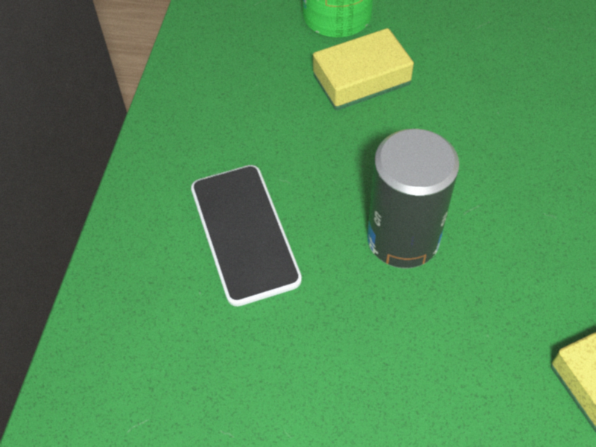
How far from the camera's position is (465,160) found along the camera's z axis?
2.503 ft

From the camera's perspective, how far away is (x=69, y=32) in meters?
1.197

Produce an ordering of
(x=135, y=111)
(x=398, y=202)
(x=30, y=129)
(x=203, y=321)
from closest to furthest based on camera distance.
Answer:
1. (x=398, y=202)
2. (x=203, y=321)
3. (x=135, y=111)
4. (x=30, y=129)

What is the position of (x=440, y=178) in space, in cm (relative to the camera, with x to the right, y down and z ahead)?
(11.0, -3.5, 60.1)

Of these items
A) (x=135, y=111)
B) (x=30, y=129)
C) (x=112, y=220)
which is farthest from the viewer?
(x=30, y=129)

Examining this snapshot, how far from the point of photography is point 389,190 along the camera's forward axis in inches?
23.96

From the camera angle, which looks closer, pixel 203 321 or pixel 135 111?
pixel 203 321

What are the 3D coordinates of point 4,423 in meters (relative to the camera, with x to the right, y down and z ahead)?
(-0.437, 0.297, 1.155)

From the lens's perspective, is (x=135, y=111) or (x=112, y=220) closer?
(x=112, y=220)

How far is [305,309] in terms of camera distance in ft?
2.222

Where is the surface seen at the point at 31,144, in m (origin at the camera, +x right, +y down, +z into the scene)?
(-0.385, -0.113, 1.122)

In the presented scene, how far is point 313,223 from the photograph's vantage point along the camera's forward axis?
72.6 cm

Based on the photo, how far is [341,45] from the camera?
0.806 metres

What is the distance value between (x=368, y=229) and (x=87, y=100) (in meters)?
0.762

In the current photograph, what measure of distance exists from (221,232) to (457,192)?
228mm

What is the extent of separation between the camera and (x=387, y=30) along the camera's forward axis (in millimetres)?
816

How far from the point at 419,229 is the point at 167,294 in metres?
0.228

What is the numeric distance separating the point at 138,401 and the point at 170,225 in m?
0.172

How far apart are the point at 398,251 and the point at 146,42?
64.16 inches

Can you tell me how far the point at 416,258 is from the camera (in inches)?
26.75

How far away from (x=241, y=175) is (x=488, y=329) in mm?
270

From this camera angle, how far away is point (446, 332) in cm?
66.3
